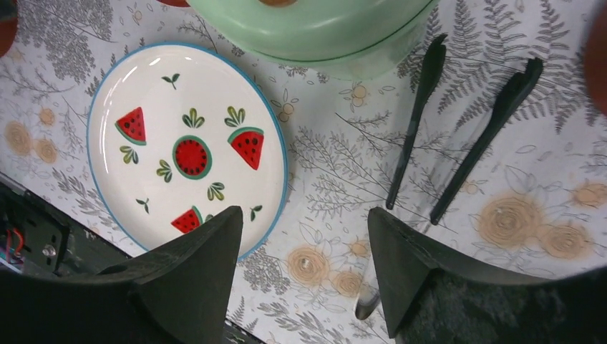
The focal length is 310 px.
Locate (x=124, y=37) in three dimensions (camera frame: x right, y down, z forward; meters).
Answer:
(-0.169, -0.128, 0.285)

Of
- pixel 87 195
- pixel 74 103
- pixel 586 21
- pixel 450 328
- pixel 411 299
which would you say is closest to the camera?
pixel 450 328

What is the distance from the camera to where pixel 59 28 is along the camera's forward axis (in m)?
0.30

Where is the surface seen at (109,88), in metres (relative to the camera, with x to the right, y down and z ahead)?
(-0.180, -0.080, 0.281)

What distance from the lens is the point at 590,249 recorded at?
9.00 inches

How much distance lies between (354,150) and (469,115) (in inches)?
3.50

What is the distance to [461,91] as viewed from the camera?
0.23 m

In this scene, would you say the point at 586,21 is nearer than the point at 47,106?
Yes

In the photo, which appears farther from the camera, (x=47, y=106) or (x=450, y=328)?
(x=47, y=106)

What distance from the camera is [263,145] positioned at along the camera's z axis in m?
0.27

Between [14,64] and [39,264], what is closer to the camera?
[14,64]

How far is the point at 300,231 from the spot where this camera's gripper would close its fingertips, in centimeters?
14.0

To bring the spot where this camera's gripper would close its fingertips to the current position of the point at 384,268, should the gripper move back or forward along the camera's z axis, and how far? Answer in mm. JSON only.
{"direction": "back", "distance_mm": 30}

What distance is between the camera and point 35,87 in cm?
32.6

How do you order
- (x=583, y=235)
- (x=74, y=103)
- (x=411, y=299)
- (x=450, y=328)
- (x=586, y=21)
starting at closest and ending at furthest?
(x=450, y=328) < (x=411, y=299) < (x=586, y=21) < (x=583, y=235) < (x=74, y=103)

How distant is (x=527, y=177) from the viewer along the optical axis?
0.749 ft

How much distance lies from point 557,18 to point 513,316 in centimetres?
23.8

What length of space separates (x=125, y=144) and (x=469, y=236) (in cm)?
32.4

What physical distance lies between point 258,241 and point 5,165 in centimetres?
33.5

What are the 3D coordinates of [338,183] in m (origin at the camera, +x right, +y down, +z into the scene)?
(0.027, 0.007, 0.266)

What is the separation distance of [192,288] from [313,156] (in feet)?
0.62

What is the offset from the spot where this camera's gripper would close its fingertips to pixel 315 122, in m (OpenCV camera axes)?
(0.008, -0.063, 0.109)

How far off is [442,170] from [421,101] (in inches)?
2.31

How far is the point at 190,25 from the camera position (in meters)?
0.27

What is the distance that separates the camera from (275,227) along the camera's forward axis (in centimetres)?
29.1

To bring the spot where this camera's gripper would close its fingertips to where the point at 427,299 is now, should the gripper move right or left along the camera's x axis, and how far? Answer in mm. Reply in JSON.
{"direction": "right", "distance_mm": 31}

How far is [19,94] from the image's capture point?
334 millimetres
